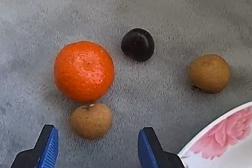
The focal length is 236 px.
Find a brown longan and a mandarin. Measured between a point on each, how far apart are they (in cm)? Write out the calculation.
Brown longan: at (90, 121), depth ≈ 14.5 cm
Mandarin: at (83, 70), depth ≈ 14.5 cm
Offset across the image ≈ 3.2 cm
Depth offset = 14.5 − 14.5 = 0.0 cm
Total distance = √(offset across the image² + depth offset²) = √(3.2² + 0.0²) = 3.2 cm
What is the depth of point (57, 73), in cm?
15.1
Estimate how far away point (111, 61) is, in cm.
15.6
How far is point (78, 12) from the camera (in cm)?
18.8
